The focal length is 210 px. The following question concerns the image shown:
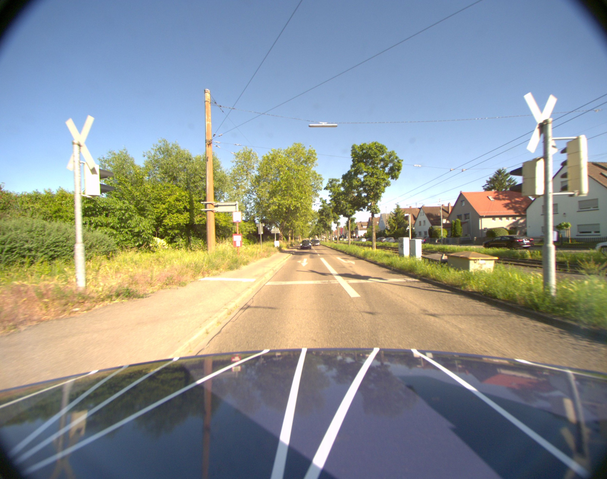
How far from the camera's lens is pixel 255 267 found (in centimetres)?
1219

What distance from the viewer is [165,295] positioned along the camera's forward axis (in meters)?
6.13

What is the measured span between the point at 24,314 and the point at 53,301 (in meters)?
0.39

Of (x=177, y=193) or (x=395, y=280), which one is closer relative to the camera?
(x=395, y=280)

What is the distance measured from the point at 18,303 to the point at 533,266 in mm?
18991

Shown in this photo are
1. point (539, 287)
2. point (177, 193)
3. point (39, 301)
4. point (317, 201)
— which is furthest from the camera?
point (317, 201)

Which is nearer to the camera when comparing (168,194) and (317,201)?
(168,194)

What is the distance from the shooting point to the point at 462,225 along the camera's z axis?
39.1m

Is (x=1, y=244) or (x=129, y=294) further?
(x=1, y=244)

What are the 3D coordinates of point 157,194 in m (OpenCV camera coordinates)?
(-11.56, -3.75, 16.79)

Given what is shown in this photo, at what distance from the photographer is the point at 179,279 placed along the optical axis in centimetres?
690

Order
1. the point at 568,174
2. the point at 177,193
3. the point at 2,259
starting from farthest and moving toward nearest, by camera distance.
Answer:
the point at 177,193
the point at 2,259
the point at 568,174

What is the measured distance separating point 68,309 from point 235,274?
5665mm

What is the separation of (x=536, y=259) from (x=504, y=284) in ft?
34.8

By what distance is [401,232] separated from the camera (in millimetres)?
58509

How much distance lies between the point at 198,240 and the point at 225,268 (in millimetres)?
11293

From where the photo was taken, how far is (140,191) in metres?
14.5

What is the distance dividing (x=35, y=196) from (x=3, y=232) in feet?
22.0

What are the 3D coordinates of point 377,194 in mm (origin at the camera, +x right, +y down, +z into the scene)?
(5127, -3385, 15074)

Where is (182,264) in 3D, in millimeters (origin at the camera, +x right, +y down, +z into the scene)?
(-4720, 860, 8213)

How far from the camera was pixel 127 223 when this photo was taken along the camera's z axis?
13781 millimetres

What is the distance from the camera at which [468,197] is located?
4000cm

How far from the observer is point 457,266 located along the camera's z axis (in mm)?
7578
